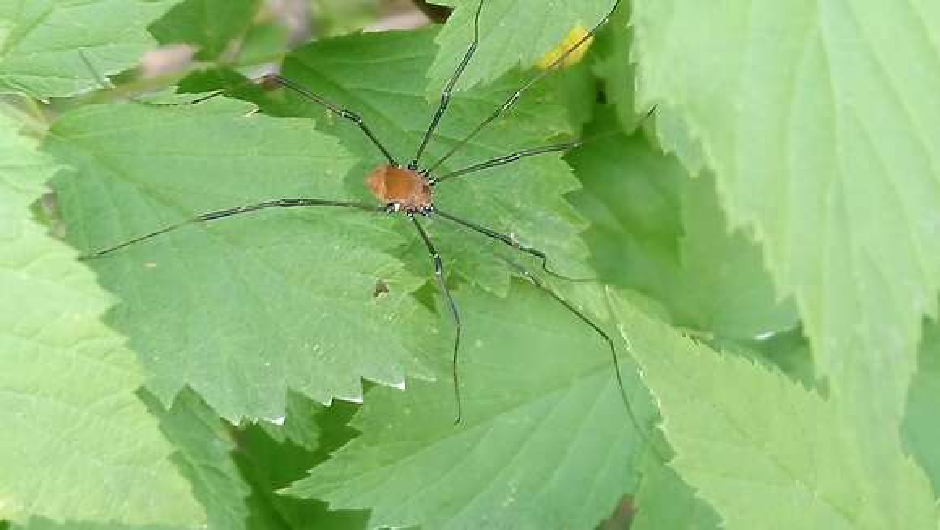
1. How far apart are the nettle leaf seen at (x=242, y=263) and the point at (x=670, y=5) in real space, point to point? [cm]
5.8 cm.
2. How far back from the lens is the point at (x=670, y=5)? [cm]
11.8 cm.
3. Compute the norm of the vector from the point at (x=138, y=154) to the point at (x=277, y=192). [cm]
1.5 cm.
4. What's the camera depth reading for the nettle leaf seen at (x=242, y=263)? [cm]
15.6 cm.
